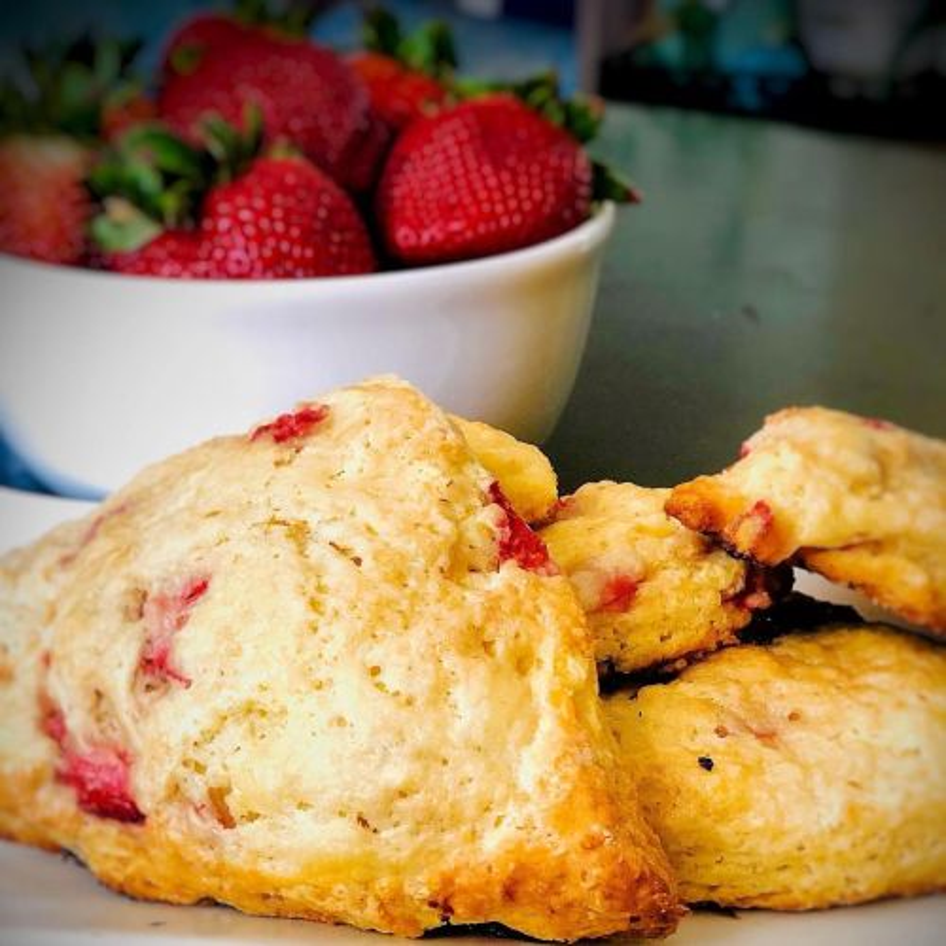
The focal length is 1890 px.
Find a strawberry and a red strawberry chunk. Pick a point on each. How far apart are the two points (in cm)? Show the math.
Strawberry: at (222, 212), depth ≈ 31.7 cm
Red strawberry chunk: at (91, 770), depth ≈ 24.2 cm
Offset across the image ≈ 8.2 cm
Depth offset = 31.7 − 24.2 = 7.5 cm
Total distance = √(offset across the image² + depth offset²) = √(8.2² + 7.5²) = 11.1 cm
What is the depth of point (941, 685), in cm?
24.4
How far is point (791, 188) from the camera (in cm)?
37.7
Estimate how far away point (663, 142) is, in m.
0.431
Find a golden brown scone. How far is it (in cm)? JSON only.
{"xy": [649, 578], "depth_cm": 25.0}
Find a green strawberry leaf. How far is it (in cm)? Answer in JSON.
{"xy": [543, 101], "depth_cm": 36.0}
